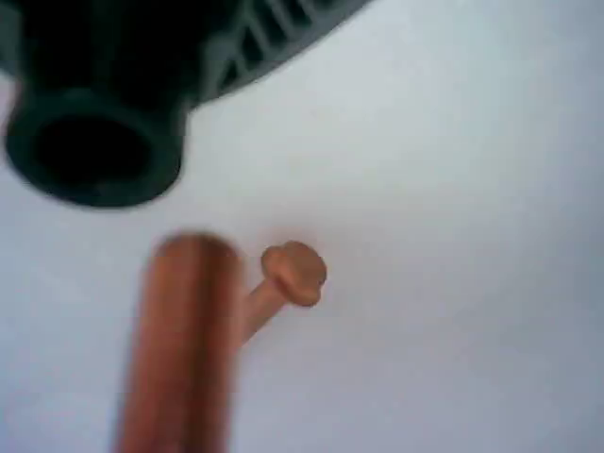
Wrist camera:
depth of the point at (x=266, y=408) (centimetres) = 20.1
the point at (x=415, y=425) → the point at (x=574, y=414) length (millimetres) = 71
